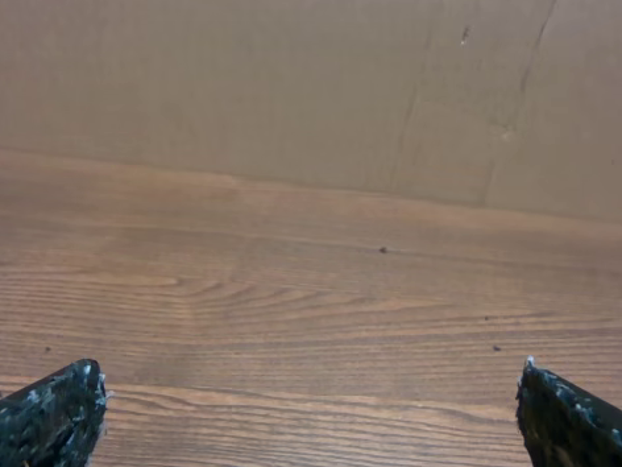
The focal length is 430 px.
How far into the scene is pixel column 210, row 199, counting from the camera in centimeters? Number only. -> 54.1
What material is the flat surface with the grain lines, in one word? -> Wood
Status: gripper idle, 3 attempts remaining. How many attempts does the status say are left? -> 3 attempts
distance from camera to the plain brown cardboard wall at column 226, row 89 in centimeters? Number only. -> 56.5
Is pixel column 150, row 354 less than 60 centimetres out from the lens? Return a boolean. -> True
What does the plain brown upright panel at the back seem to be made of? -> It seems to be made of cardboard.
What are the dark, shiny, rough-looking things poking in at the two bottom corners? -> They look like the fingers of the gripper that the camera is mounted on.
